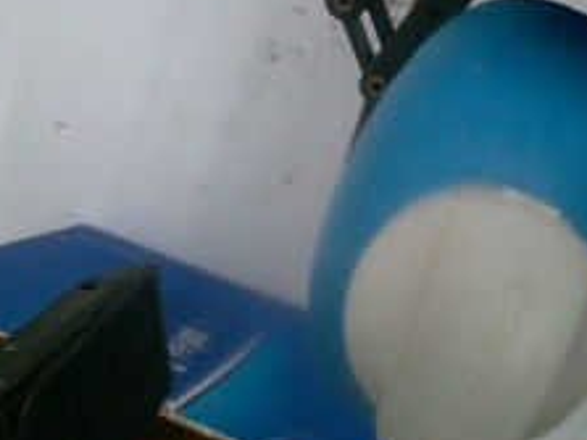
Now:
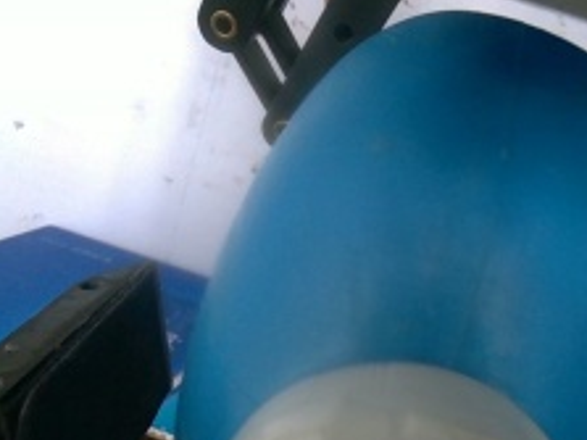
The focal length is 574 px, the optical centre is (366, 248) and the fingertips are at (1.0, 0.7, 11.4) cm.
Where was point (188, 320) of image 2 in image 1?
[217, 320]
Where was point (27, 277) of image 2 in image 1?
[64, 273]
